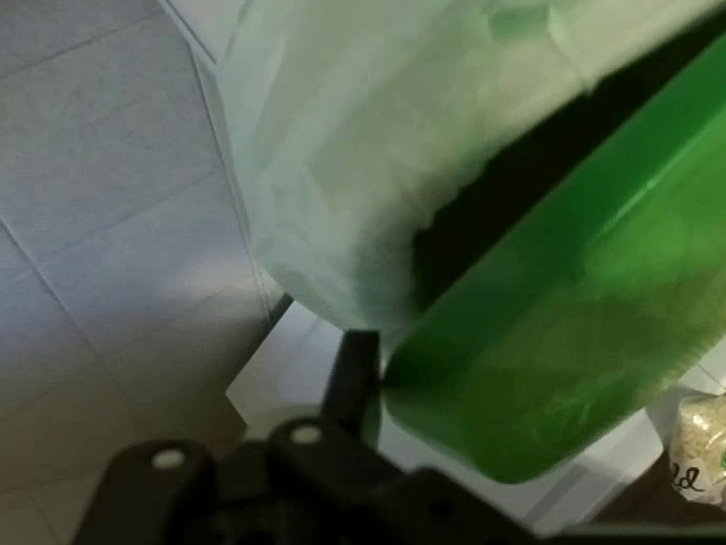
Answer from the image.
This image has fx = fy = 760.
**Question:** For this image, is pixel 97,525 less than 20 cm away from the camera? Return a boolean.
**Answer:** True

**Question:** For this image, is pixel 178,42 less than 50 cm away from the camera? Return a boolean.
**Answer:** True

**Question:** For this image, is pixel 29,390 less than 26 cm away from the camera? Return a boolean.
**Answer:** False

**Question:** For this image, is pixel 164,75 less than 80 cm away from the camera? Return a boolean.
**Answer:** True

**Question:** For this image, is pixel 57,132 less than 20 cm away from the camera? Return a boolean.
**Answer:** False

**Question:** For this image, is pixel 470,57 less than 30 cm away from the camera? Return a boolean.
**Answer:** True

